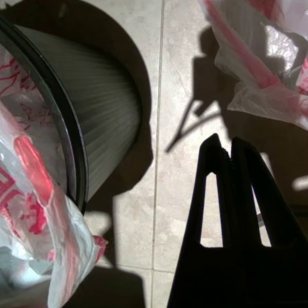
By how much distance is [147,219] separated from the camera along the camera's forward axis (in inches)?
21.74

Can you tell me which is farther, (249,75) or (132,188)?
(132,188)

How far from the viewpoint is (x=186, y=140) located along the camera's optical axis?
0.50 meters

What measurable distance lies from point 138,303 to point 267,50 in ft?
1.61

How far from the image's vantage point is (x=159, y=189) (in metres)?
0.53

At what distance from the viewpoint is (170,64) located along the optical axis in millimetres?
474

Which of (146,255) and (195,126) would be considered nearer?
(195,126)

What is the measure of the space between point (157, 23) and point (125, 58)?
2.71 inches

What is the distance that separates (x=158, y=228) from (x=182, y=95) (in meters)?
0.23

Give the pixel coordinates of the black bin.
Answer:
(107, 108)

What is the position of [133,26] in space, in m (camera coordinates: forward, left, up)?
(0.473, 0.028, 0.182)

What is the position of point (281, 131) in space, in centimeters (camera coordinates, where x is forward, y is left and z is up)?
(46.1, -19.0, 3.4)

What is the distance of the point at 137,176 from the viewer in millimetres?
535

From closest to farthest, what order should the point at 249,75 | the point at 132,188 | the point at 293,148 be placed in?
the point at 249,75 → the point at 293,148 → the point at 132,188

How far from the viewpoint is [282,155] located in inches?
18.51

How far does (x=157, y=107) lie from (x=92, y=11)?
6.43 inches

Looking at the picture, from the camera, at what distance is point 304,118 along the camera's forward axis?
0.31 m

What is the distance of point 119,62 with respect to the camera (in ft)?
1.60
